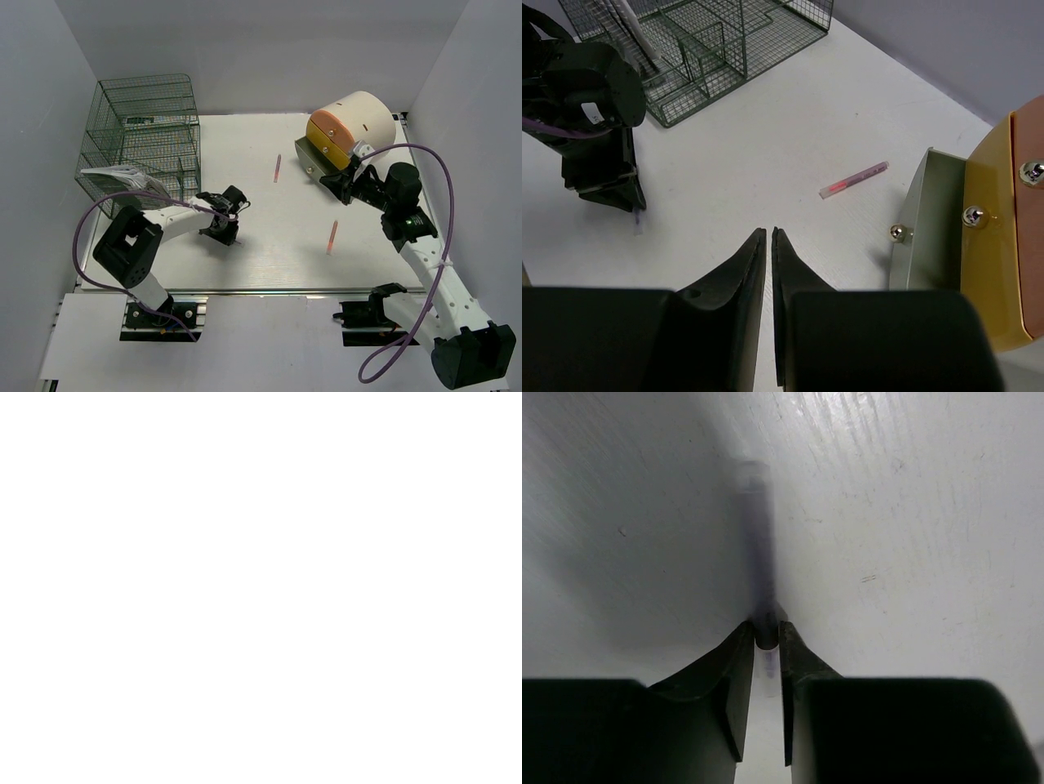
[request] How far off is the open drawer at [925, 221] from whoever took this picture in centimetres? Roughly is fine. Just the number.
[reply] 35
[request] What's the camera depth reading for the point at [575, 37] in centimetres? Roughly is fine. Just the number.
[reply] 64
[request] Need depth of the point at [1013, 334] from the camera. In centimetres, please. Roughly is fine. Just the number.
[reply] 22
